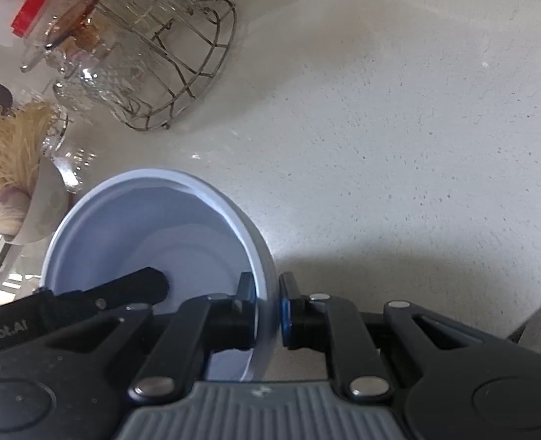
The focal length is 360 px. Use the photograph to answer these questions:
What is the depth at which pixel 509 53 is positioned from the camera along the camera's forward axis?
16.5cm

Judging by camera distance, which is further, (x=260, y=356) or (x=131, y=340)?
(x=260, y=356)

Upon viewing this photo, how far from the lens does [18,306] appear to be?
106 millimetres

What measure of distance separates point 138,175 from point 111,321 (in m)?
0.072

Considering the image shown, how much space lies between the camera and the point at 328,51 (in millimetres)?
242

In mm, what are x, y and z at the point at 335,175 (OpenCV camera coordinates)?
(39, -27, 215)

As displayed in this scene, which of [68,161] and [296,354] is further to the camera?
[68,161]

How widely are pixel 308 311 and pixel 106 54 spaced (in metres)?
0.264

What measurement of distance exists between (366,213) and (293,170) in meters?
0.059

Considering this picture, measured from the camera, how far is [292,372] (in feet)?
0.638

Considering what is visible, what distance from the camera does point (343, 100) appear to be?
225 mm

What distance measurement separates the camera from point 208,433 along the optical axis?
0.153ft

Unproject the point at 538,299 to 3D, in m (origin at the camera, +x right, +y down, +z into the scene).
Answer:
(0.126, 0.040, 0.134)

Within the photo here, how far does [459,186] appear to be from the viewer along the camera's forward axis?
170mm

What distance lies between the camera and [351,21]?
237 millimetres

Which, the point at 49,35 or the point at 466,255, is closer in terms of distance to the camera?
the point at 466,255

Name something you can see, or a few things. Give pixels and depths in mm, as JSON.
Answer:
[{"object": "white bowl", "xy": [159, 229], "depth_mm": 165}]

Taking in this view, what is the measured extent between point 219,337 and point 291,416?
0.044 meters
